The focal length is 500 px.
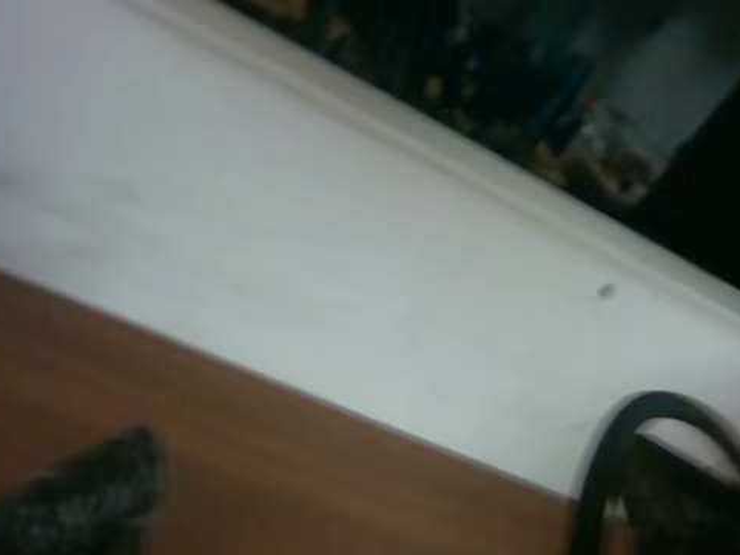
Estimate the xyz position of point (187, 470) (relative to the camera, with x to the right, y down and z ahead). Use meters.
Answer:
(-0.192, 0.204, 0.537)

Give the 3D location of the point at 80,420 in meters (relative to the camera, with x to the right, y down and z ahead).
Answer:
(-0.296, 0.147, 0.529)

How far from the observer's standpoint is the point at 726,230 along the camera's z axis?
99.1cm

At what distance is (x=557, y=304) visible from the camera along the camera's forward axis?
575 mm

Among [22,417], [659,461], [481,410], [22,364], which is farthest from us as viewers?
[481,410]

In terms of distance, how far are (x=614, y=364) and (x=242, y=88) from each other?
535 millimetres

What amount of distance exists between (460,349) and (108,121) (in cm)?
46.1

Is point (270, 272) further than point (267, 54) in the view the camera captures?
Yes

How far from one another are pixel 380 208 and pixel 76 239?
35.4 centimetres

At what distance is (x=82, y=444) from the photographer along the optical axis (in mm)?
512

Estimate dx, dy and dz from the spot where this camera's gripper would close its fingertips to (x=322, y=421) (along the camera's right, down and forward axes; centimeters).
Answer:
(-6.6, 15.6, 57.0)

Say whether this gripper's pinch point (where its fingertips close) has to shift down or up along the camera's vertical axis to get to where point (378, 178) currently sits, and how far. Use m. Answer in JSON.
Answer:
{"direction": "up", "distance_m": 0.136}

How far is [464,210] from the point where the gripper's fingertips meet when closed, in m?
0.454

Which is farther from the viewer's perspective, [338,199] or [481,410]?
[481,410]

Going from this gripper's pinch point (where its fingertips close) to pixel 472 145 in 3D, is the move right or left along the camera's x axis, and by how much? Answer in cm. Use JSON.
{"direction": "right", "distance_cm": 10.2}

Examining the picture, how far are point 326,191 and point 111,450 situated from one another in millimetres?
465

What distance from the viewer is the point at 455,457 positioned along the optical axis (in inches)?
28.37

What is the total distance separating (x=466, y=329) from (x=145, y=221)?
38.9 cm

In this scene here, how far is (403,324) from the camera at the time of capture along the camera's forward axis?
61.1cm

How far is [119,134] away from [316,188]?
205 millimetres

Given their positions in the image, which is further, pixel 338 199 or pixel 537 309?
pixel 537 309

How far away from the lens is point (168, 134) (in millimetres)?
515

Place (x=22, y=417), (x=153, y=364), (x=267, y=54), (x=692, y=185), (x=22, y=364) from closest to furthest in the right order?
(x=267, y=54), (x=22, y=417), (x=22, y=364), (x=153, y=364), (x=692, y=185)

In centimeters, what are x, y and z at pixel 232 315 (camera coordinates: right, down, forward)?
(-16.9, 4.7, 63.0)

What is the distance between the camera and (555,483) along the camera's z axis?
74.3cm

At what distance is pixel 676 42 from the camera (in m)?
1.093

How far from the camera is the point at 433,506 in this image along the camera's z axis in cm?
63.9
